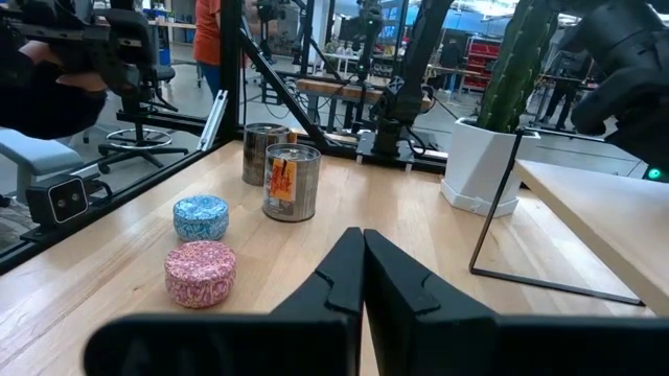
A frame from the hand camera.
Which one is more distant from the lens: the surface at <417, 284> or the surface at <277, 258>? -> surface at <277, 258>
Which one is more distant from the lens: the surface at <414, 66> or the surface at <400, 272>? -> surface at <414, 66>
Which one is more distant from the lens: the surface at <312, 48> or the surface at <431, 47>? -> surface at <312, 48>
please estimate depth for the surface at <458, 221>
(in m) Roughly is fine. Number only. -> 0.53
